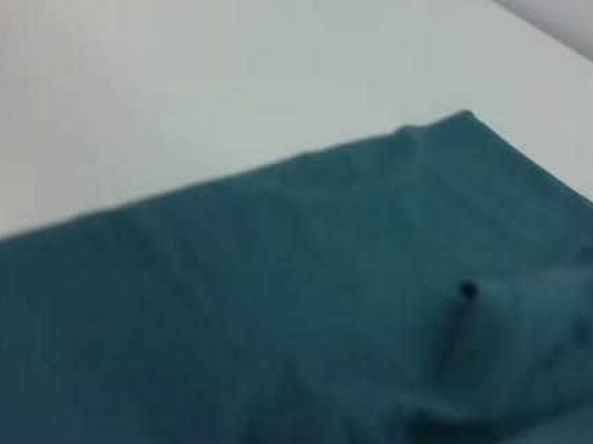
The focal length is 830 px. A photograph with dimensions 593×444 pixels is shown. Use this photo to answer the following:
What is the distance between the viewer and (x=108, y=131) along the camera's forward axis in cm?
56.5

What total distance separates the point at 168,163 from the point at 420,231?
0.571 feet

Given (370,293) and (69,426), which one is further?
(370,293)

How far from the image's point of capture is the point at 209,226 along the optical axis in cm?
50.7

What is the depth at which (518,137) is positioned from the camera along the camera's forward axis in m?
0.726

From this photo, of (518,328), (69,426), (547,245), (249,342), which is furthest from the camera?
(547,245)

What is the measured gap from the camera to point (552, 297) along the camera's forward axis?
0.530 metres

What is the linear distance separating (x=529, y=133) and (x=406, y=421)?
394mm

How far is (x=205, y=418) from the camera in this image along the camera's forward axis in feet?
1.266

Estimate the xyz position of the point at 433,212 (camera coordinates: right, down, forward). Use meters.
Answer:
(0.095, -0.007, 0.588)

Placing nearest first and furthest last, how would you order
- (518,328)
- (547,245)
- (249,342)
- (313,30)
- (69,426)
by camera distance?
(69,426) → (249,342) → (518,328) → (547,245) → (313,30)

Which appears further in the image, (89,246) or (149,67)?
(149,67)

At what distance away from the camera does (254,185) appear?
55.6 centimetres

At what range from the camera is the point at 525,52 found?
35.20 inches

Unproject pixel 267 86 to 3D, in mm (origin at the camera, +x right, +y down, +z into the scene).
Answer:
(-24, -111, 682)

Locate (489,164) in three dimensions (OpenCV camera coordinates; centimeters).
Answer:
(14.9, -4.4, 65.6)

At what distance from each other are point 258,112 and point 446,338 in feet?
0.815

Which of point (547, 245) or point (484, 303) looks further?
point (547, 245)

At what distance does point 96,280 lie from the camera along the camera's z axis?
0.441m

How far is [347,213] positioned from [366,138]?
11.3 cm

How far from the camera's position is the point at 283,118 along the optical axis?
64.6 centimetres

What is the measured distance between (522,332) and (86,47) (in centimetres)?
39.4

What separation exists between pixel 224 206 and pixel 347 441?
0.609ft
